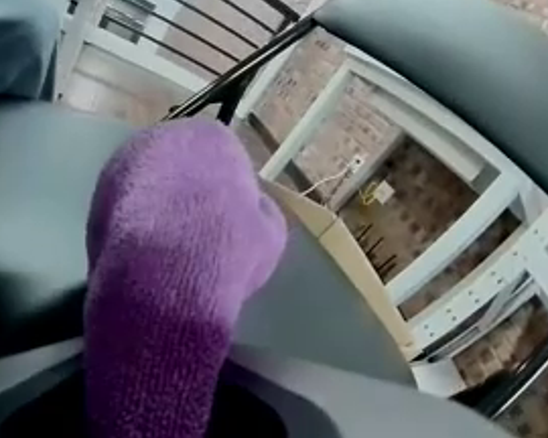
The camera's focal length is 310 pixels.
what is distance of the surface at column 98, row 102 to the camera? 1.138 meters
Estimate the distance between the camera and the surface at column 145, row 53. 2.031 meters
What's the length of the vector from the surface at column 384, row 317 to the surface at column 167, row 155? 0.757 meters
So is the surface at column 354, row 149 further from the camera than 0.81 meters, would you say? yes
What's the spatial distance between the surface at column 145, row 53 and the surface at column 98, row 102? 1.197 meters
